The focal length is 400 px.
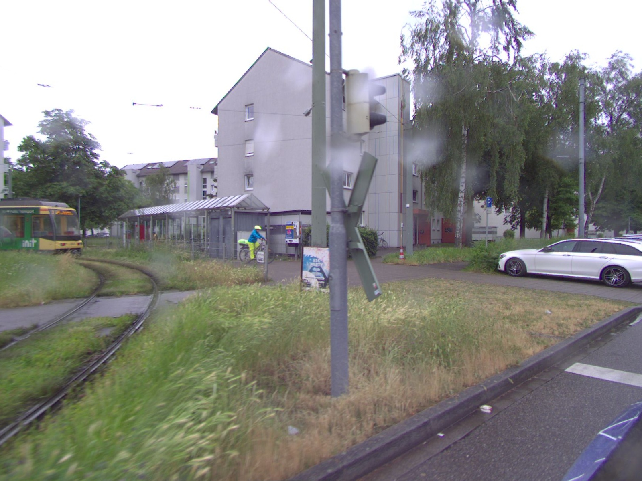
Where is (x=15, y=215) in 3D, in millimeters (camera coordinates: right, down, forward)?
(-19656, -1556, 24267)

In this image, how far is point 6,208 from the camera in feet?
70.7

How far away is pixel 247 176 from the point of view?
31059 mm

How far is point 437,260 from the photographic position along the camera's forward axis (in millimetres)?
18988

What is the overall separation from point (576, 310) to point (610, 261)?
6.90 meters

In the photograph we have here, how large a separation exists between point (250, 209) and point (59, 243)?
11.3 metres

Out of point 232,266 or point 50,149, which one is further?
point 50,149

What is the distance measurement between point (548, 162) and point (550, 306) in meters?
24.9

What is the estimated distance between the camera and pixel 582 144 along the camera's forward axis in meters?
27.5

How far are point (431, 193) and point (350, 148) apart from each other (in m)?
18.3

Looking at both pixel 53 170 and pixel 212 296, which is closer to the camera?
pixel 212 296

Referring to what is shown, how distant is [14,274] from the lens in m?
9.98

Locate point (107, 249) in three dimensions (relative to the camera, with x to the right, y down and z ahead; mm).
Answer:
(-12054, 482, 21664)

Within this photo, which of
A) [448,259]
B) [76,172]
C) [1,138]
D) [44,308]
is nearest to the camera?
[44,308]

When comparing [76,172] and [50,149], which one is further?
[76,172]

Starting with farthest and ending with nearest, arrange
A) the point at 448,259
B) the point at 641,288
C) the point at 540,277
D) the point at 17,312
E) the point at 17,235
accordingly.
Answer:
1. the point at 17,235
2. the point at 448,259
3. the point at 540,277
4. the point at 641,288
5. the point at 17,312

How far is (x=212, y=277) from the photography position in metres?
11.1

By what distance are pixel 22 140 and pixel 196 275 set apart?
3365cm

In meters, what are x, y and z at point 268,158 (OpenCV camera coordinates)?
(-3.98, -5.92, 29.47)

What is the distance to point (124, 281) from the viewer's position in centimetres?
1127

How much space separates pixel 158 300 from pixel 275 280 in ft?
8.54

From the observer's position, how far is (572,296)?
32.8 ft

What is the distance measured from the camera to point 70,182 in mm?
34729
